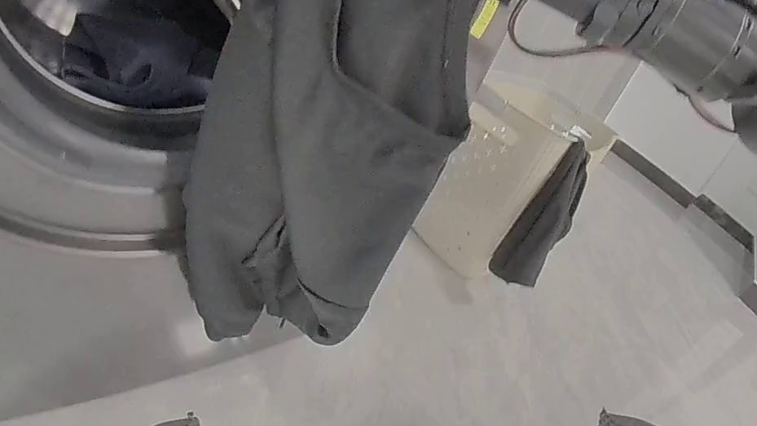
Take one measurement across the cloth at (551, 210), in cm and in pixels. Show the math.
Real size ≈ 26.4 cm
Edge pixels: (506, 281), (588, 154)
Size in the image = √((588 − 506)² + (281 − 154)²) = 151 px
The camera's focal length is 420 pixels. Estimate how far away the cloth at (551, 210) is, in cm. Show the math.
Distance = focal length × real size ÷ size in the image = 420 × 26.4 ÷ 151 = 73.4 cm
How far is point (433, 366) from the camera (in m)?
0.64
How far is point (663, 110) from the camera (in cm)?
209.3
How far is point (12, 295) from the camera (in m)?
0.25
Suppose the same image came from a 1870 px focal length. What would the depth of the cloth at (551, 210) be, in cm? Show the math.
Distance = focal length × real size ÷ size in the image = 1870 × 26.4 ÷ 151 = 326.9 cm
